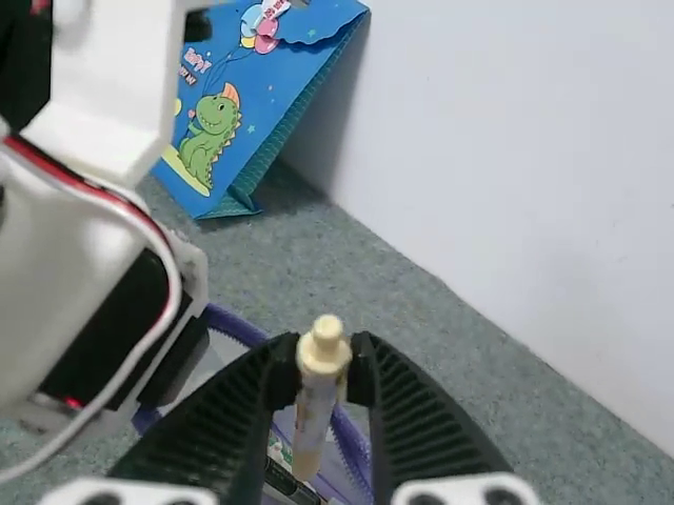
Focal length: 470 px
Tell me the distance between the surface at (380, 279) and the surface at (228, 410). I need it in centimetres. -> 39.6 centimetres or so.
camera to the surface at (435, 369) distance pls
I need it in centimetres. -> Close to 41.0 centimetres.
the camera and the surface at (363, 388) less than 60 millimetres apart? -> No
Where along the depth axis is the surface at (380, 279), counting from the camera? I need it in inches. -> I'd say 19.1 inches.
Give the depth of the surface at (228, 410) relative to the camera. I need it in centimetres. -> Close to 9.3 centimetres.
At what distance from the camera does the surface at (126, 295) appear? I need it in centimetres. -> It's roughly 9.0 centimetres from the lens.
